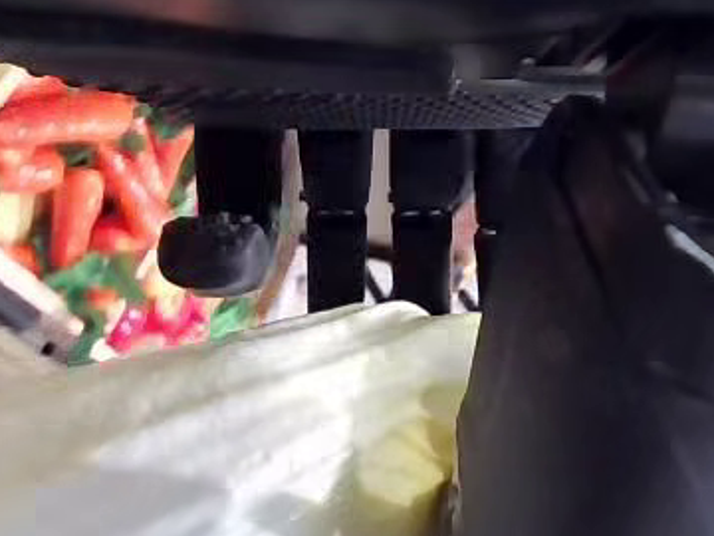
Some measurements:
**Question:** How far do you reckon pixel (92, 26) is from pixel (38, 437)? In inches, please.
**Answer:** 2.5 inches

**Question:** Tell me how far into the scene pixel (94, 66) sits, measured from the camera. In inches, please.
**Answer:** 2.4 inches

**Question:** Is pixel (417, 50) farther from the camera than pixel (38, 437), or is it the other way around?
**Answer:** pixel (38, 437)

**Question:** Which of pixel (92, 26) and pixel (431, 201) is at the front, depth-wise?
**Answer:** pixel (92, 26)

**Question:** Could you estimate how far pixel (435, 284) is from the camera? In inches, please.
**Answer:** 5.9 inches

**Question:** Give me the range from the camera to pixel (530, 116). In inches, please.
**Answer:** 3.6 inches

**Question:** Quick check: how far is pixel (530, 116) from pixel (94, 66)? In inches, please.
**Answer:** 2.5 inches

